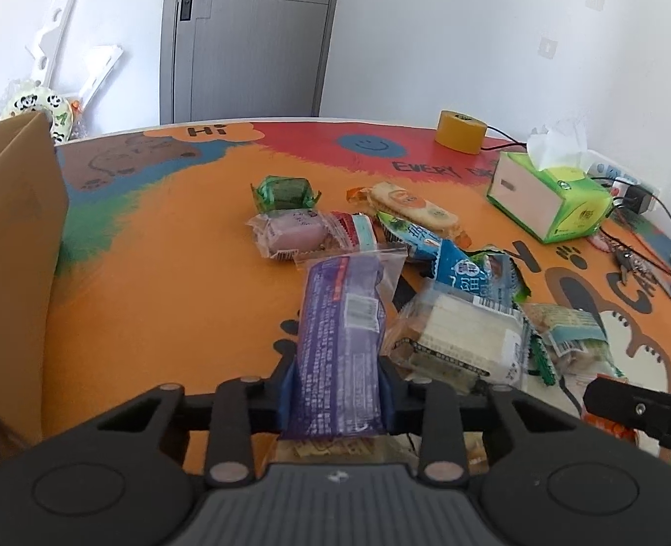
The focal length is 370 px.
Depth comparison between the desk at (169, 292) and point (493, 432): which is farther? the desk at (169, 292)
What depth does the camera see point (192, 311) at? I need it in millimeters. 190 millimeters
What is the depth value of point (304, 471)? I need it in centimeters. 6 centimeters
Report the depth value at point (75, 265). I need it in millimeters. 202 millimeters
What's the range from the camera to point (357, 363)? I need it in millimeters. 127 millimeters
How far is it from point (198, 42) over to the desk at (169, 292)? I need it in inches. 68 inches
